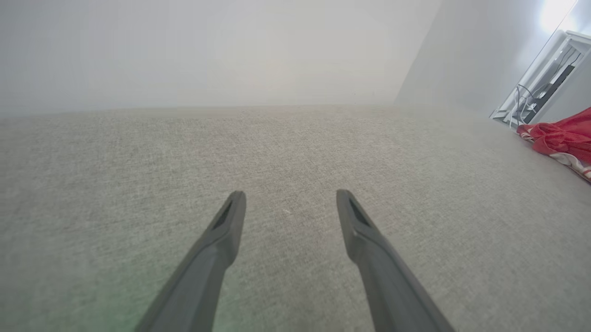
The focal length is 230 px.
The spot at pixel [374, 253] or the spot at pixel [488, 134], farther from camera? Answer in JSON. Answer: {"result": "spot at pixel [488, 134]"}
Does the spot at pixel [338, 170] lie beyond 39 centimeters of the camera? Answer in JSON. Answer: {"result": false}
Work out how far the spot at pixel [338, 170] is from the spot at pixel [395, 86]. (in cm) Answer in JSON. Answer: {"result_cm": 55.3}
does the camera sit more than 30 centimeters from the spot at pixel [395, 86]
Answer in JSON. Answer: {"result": true}
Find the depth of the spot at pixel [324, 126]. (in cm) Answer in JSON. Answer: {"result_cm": 25.1}
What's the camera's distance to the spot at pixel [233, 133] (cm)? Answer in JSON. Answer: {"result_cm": 21.4}
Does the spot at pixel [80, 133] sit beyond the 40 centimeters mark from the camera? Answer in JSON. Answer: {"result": false}
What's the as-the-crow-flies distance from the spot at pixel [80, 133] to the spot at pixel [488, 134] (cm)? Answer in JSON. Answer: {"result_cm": 48.7}
